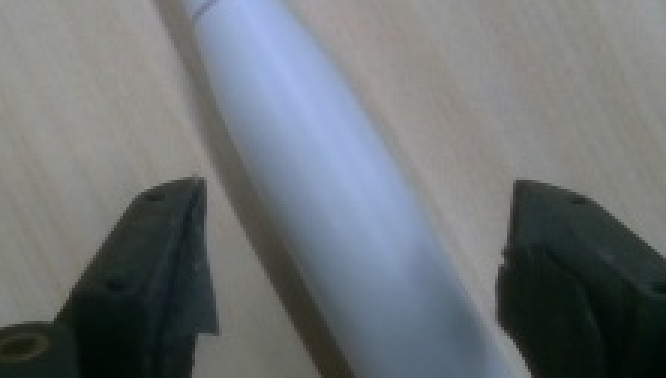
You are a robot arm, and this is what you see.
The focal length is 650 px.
Estimate how far from the lens the white electric toothbrush near (x=322, y=169) is. (Unit: inches) Just the number.
4.5
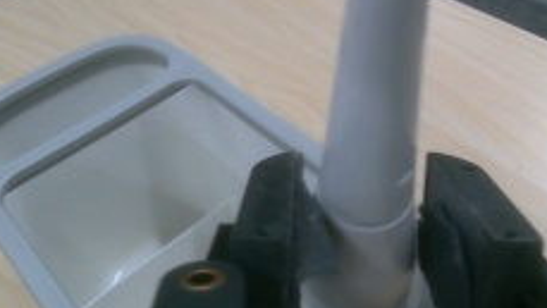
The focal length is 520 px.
Estimate how far from the lens pixel (x=261, y=1) is. (Unit: inches) Just the number.
16.0
